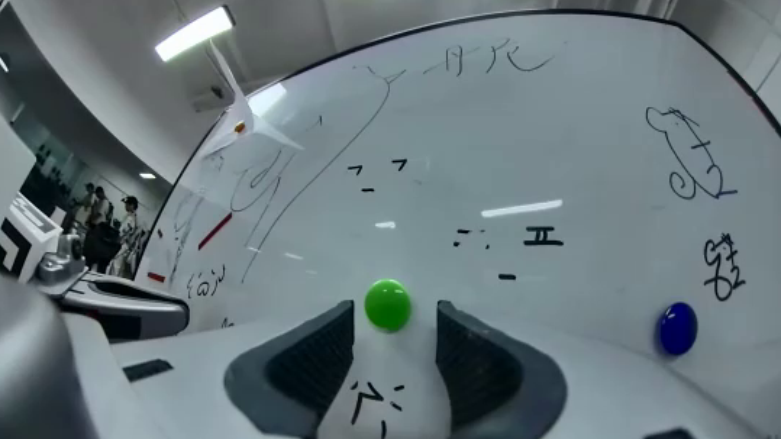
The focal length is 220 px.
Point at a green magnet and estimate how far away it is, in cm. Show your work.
Location: (387, 303)
Opposite edges: (387, 278), (387, 331)
Size in pixels = 331 − 278 = 53 px
Physical size ≈ 3.2 cm
Depth = focal length × physical size / size in pixels = 220 × 3.2 / 53 = 13.3 cm
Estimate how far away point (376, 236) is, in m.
0.16
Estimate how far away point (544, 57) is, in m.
0.21
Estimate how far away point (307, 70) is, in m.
0.44
